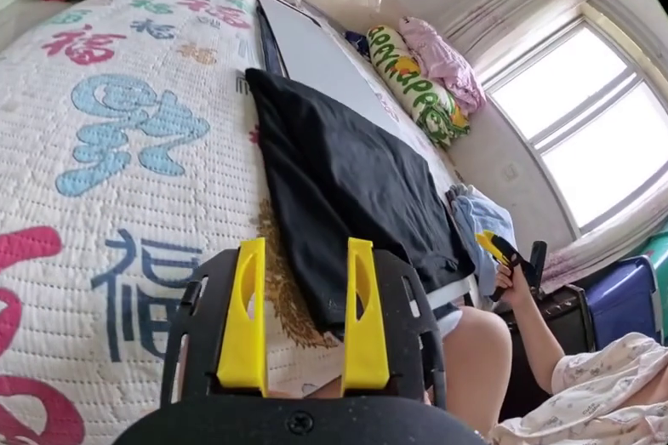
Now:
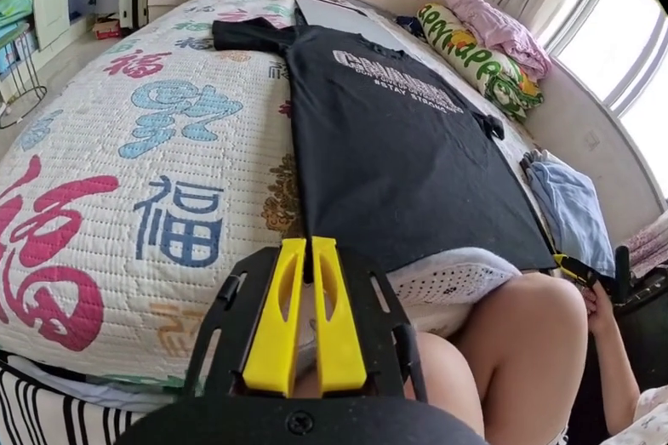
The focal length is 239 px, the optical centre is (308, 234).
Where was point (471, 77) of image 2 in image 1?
[407, 103]
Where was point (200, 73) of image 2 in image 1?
[158, 72]
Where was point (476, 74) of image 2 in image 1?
[413, 102]
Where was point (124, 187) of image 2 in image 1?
[71, 249]
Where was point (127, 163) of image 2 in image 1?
[69, 205]
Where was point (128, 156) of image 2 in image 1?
[70, 193]
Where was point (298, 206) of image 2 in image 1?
[283, 267]
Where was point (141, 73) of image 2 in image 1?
[87, 59]
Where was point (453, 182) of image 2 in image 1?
[405, 226]
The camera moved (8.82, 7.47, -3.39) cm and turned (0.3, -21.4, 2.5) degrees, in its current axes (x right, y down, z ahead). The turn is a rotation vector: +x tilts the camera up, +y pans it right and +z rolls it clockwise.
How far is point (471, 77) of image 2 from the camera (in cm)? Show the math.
Same point in image 1: (407, 103)
Lens distortion: too large to triangulate
Estimated depth ≈ 125.5 cm
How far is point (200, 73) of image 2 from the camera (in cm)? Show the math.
Same point in image 1: (158, 72)
Lens distortion: too large to triangulate
Estimated depth ≈ 39.2 cm
